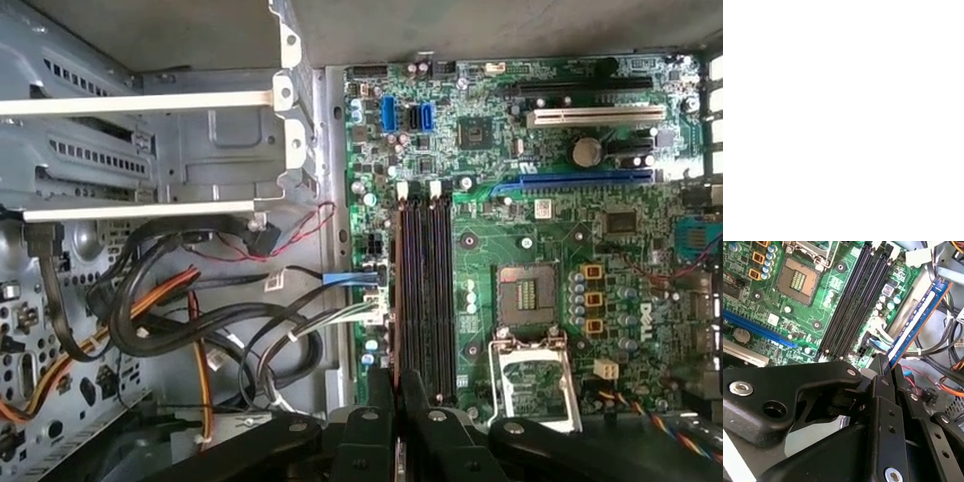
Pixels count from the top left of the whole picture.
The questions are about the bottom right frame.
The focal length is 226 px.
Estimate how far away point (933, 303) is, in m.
0.142
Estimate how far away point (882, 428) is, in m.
0.080
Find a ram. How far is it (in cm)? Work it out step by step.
Location: (919, 320)
Opposite edges: (889, 360), (944, 280)
Span in pixels = sqrt((944 - 889)^2 + (360 - 280)^2) = 97 px
Actual span ≈ 6.1 cm
Depth = focal length * actual span / span in pixels = 226 * 6.1 / 97 = 14.2 cm
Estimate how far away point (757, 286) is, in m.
0.261
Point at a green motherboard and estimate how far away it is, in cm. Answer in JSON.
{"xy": [746, 320], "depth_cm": 27.9}
